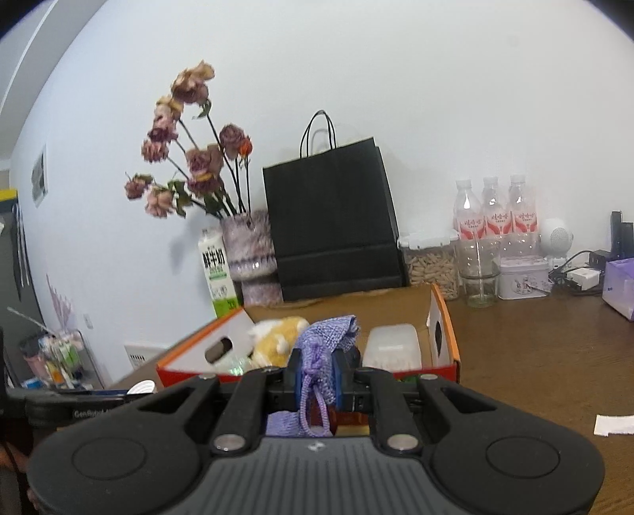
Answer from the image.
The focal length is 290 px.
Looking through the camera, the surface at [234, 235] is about sixty-four centimetres away.
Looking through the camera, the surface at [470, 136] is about fifty-two centimetres away.
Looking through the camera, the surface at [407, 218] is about sixty-two centimetres away.
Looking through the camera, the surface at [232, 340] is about forty-five centimetres away.
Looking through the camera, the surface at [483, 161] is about fifty-two centimetres away.
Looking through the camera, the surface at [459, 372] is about twenty-one centimetres away.
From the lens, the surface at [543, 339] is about thirty-one centimetres away.
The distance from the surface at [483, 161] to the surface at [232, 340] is sixty-one centimetres.
